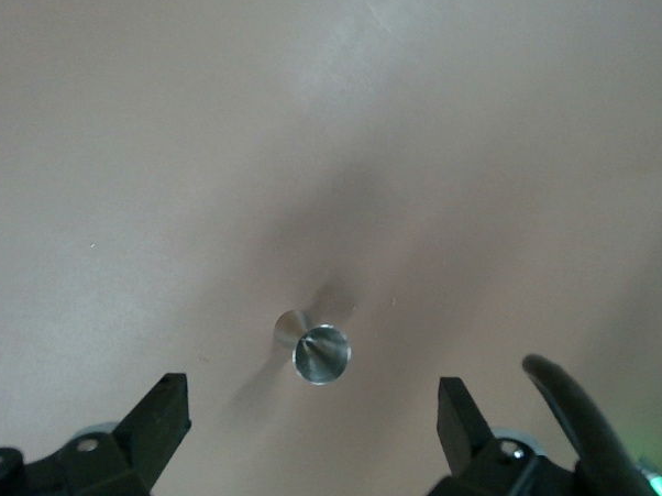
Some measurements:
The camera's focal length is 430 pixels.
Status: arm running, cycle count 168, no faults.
Input: How much reach is still needed along the approach axis to get level with the jigger at column 315, row 352 (inches)? Round it. Format: JSON
Output: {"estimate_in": 8}
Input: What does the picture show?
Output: A small shiny metal object with a round, cone-shaped end sits on a plain pale surface, with black gripper parts and a black cable at the bottom edge.
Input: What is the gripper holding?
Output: The gripper isn't holding anything.
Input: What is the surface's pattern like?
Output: Plain and smooth, with a few tiny specks
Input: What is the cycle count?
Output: The cycle count is 168.
Input: Does the hand's line of travel pass the jigger at column 315, row 352 at a distance of 1.6 inches or less? Format: JSON
Output: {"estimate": false}
